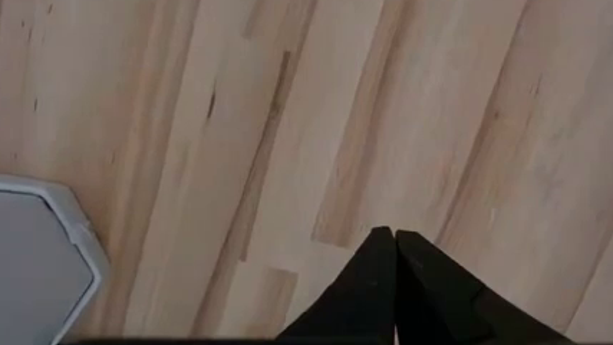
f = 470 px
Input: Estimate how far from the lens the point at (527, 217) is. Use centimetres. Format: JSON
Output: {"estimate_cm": 34.4}
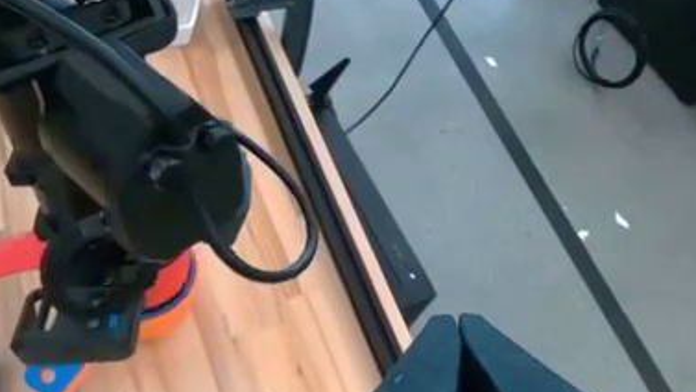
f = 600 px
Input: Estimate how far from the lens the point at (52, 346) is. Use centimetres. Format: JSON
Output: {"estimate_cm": 30.1}
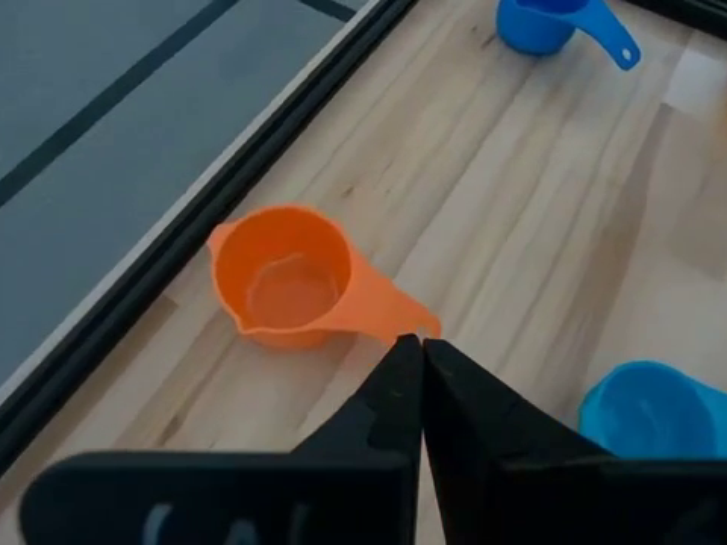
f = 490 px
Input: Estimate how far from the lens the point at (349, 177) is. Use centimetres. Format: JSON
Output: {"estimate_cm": 38.9}
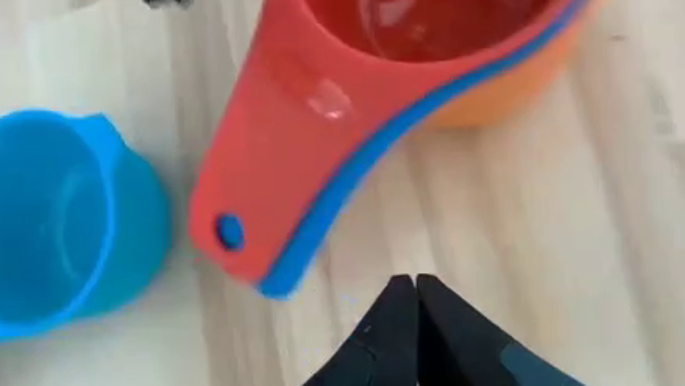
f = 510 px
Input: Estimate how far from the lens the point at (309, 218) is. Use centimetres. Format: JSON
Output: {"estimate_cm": 12.6}
